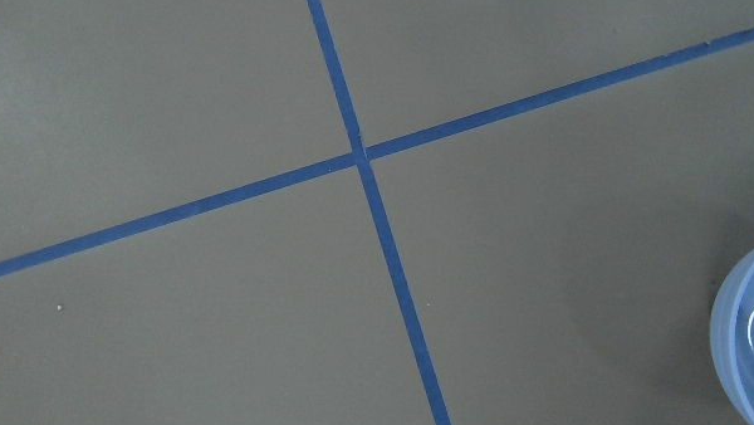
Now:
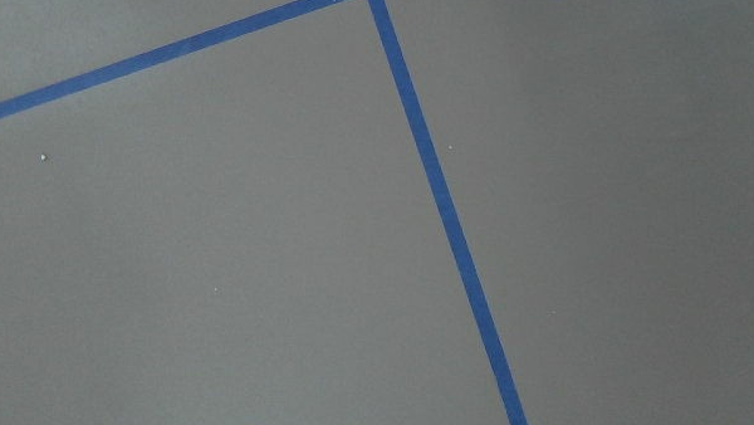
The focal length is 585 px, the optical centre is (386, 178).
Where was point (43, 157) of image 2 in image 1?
[59, 307]
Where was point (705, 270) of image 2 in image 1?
[654, 418]
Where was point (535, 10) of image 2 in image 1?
[504, 183]
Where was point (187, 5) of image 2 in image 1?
[199, 171]
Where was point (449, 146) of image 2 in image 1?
[429, 302]
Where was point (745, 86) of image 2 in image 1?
[684, 253]
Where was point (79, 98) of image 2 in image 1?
[96, 252]
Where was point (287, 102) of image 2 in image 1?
[285, 259]
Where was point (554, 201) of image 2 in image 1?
[522, 353]
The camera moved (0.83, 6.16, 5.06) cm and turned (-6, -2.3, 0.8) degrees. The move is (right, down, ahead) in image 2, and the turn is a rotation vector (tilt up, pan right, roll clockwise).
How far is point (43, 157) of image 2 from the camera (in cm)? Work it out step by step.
Match in image 1: (59, 307)
Lens distortion: small
Corrected for the turn = (59, 307) rotated by (6, 2.3, -0.8) degrees = (96, 246)
Parallax in y = 246 − 157 = 89 px
Pixels from centre = 246 − 178 = 68 px
Depth = (focal length × move down − pixels from centre × move ahead) / parallax = (585 × 6.16 − 68 × 5.06) / 89 = (3603.6 − 344.08) / 89 = 3259.52 / 89 = 36.6 cm
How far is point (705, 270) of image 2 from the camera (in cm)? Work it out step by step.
Match in image 1: (654, 418)
Lens distortion: small
Corrected for the turn = (654, 418) rotated by (6, 2.3, -0.8) degrees = (675, 349)
Parallax in y = 349 − 270 = 79 px
Pixels from centre = 349 − 178 = 171 px
Depth = (focal length × move down − pixels from centre × move ahead) / parallax = (585 × 6.16 − 171 × 5.06) / 79 = (3603.6 − 865.26) / 79 = 2738.34 / 79 = 34.7 cm
